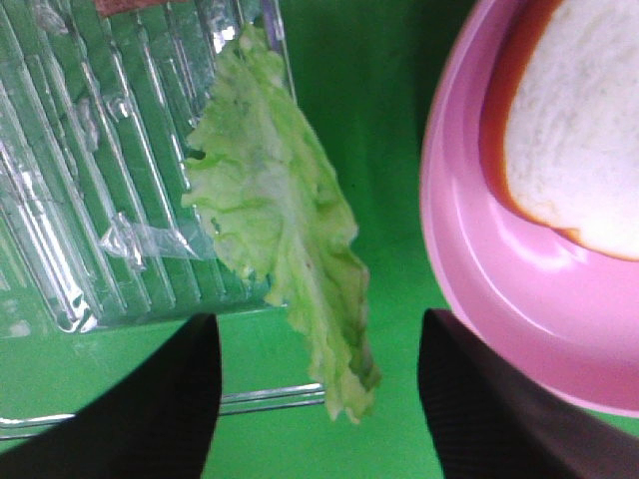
### How far is the lettuce at pixel <275, 221> from me, looking through this camera (inches)? Digits only.
7.2

### which one closer to camera, point <499, 195> or point <222, 306>?
point <499, 195>

### What's the camera's distance to point <323, 452> (inches)? Digits only.
9.9

### How far is point <113, 256> from me, looking through this camera (inches)? Digits only.
8.0

### What is the distance between the camera and point <402, 233> (inches)? Digits only.
7.7

### Along the viewing direction, how far away is point <410, 262> (inches)? Digits only.
8.0

### How far away from the viewer does point <524, 361> sit (inches)? Digits only.
7.4

